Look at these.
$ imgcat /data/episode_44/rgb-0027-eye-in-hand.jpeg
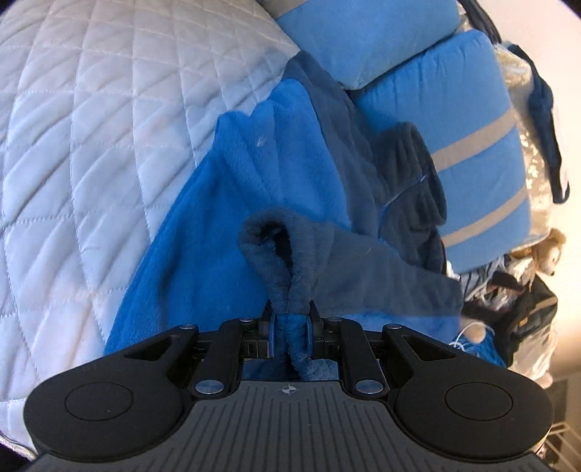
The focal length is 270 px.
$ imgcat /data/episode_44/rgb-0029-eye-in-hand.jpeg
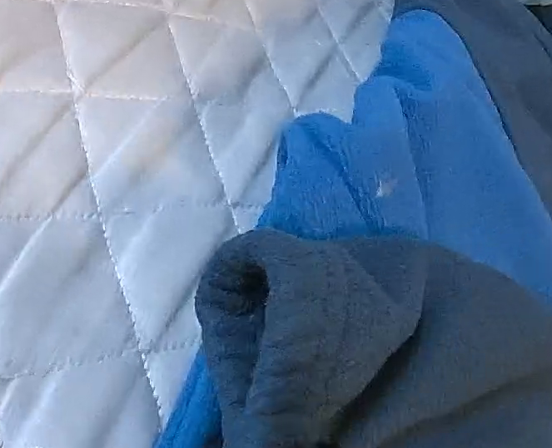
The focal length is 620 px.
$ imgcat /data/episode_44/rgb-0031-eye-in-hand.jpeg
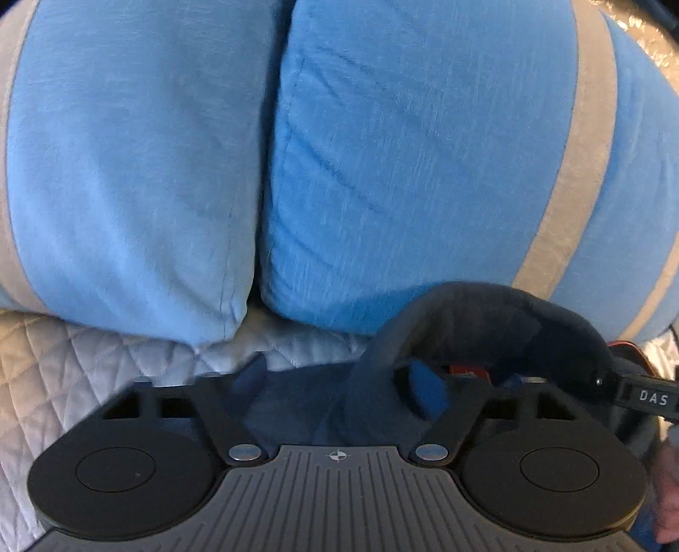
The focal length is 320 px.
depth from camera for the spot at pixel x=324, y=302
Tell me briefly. 0.214 meters.
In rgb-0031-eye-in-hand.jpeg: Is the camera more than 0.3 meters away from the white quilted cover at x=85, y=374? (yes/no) No
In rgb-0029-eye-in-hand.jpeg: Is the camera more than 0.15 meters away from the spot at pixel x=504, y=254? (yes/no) Yes
